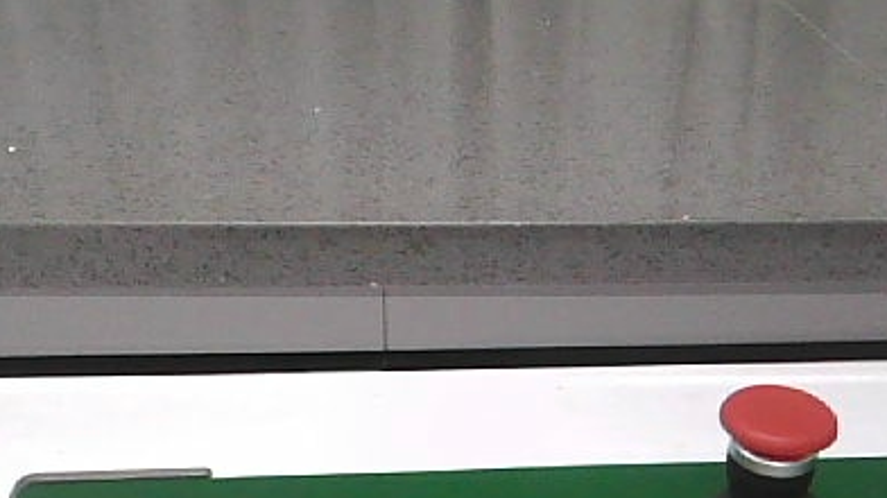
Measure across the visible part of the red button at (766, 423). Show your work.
Real size ≈ 3.6 cm
Edges: (722, 423), (836, 423)
Size in pixels = 836 - 722 = 114 px
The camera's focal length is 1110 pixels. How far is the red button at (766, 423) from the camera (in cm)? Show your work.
Depth = focal length × real size / size in pixels = 1110 × 3.6 / 114 = 35.1 cm
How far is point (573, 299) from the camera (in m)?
0.649
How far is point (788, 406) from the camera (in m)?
0.374
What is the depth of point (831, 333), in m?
0.675
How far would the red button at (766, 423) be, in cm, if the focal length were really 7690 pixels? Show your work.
Depth = focal length × real size / size in pixels = 7690 × 3.6 / 114 = 242.8 cm
